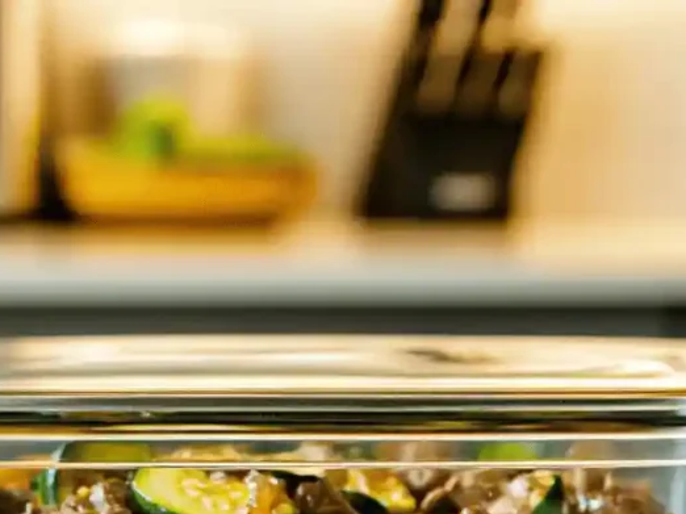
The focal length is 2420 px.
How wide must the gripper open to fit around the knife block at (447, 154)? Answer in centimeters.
around 13.6 cm
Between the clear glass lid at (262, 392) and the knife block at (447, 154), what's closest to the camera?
the clear glass lid
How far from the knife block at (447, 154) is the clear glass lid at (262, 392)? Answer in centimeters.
around 93.2 cm
